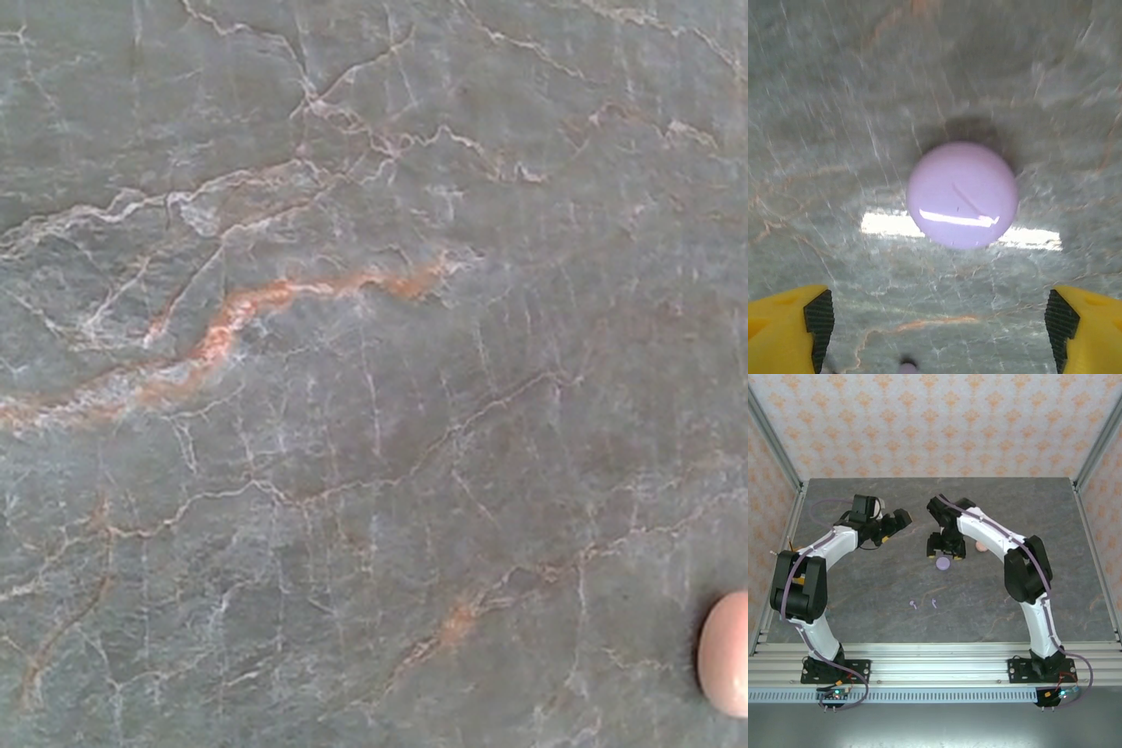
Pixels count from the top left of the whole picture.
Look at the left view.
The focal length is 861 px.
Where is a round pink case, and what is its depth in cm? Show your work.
Pixel: (744, 653)
Opposite edges: (743, 592), (743, 718)
Apparent size = 718 - 592 = 126 px
Real size ≈ 5.0 cm
Depth = focal length * real size / apparent size = 861 * 5.0 / 126 = 34.2 cm
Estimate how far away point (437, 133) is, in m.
0.24
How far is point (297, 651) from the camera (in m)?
0.21
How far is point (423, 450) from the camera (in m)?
0.24
